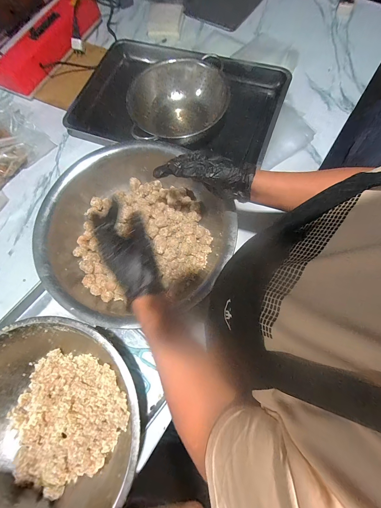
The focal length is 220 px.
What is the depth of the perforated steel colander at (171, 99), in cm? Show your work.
Opposite edges: (126, 99), (230, 99)
Actual size ≈ 28.9 cm
Size in pixels = 230 − 126 = 104 px
Distance = focal length × actual size / size in pixels = 220 × 28.9 / 104 = 61.1 cm
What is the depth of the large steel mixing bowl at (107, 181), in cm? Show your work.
Opposite edges: (32, 234), (237, 234)
Actual size ≈ 45.9 cm
Size in pixels = 237 − 32 = 205 px
Distance = focal length × actual size / size in pixels = 220 × 45.9 / 205 = 49.3 cm
